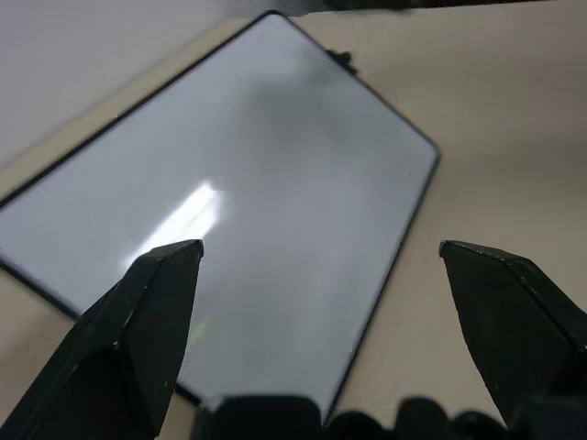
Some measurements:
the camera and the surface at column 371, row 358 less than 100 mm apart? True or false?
false

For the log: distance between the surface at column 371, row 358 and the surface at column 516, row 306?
~151 mm

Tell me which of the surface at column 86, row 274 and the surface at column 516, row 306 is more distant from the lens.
the surface at column 86, row 274

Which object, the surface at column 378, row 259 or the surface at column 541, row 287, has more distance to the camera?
the surface at column 378, row 259

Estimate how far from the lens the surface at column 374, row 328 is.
~219 mm

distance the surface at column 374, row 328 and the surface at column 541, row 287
~159 mm

